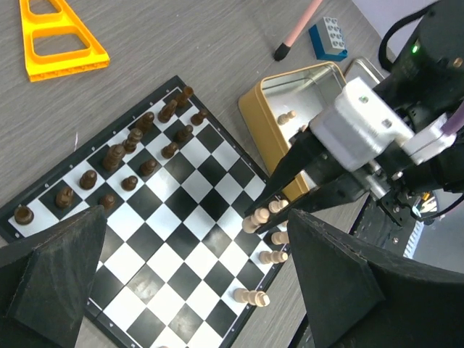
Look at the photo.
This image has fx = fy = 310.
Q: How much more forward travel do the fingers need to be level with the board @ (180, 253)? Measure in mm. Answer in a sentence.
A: Along the gripper's pointing direction, the board lies ahead of the fingertips by 83 mm.
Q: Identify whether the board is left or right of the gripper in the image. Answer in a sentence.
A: With the gripper as reference, the board sits to the left.
